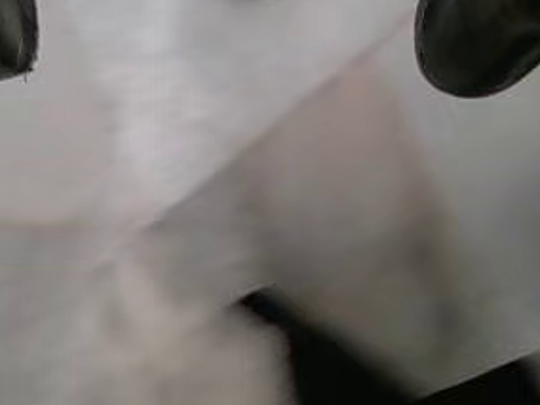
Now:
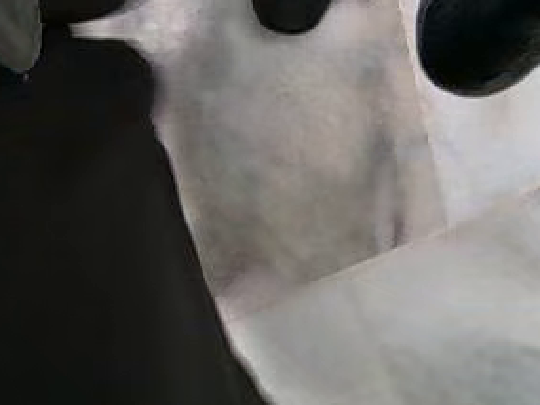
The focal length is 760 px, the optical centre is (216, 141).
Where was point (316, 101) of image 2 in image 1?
[354, 309]
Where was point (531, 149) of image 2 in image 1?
out of view
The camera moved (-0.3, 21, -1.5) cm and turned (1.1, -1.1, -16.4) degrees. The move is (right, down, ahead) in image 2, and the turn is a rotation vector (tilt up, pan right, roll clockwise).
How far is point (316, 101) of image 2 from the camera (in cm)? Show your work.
In image 1: (354, 309)
Lens distortion: small
Corrected for the turn = (354, 309) rotated by (-1.1, 1.1, 16.4) degrees = (314, 359)
Disparity in y = 359 - 101 = 258 px
Pixels from centre = 359 - 141 = 218 px
Depth = (focal length * move down - pixels from centre * move ahead) / disparity = (760 * 21 - 218 * (-1.5)) / 258 = (15960 - (-327)) / 258 = 16287 / 258 = 63.1 cm
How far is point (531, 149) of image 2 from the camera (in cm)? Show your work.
In image 1: out of view, so can't triangulate
Depth by eye: about 63.2 cm
